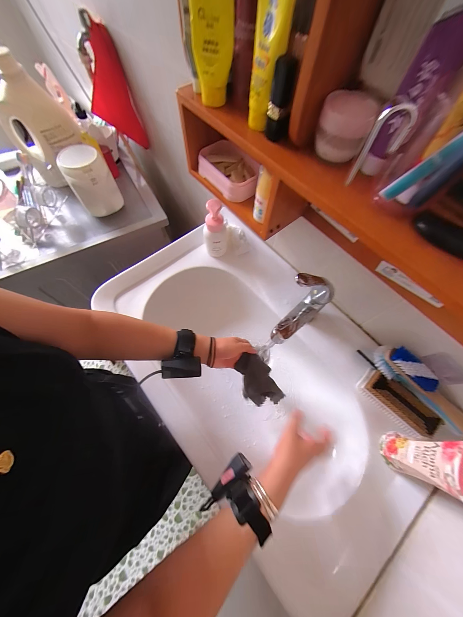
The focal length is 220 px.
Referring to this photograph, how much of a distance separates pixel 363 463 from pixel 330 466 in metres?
0.067

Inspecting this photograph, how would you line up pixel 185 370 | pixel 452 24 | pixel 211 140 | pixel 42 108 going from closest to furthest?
pixel 452 24, pixel 185 370, pixel 211 140, pixel 42 108

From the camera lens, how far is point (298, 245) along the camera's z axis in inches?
23.13

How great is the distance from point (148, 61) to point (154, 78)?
3.9 centimetres

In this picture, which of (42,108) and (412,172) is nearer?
(412,172)

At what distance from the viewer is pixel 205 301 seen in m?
0.616

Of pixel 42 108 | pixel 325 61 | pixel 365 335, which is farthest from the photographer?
pixel 42 108

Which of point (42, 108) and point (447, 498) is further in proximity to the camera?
point (42, 108)

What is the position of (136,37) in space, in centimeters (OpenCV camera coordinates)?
(-21.2, -60.3, 48.6)

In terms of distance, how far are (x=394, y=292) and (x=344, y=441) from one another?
34.4 cm

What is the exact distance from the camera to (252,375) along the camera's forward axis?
0.475 meters

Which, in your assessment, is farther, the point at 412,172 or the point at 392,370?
the point at 392,370

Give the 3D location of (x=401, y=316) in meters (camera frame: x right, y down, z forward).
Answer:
(0.326, 0.016, 0.419)

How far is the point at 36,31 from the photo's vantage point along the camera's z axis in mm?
884

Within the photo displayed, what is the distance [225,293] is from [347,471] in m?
0.486

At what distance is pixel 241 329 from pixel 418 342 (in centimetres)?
39.4

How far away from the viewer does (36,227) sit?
2.162 feet

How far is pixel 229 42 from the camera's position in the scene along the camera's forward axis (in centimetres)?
30.1

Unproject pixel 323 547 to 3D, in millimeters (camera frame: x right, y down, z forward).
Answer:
(163, 423, 385)

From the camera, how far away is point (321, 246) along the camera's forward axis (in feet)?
1.853

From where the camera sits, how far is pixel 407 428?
444 millimetres

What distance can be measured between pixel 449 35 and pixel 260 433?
65.9cm

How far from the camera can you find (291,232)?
575 mm
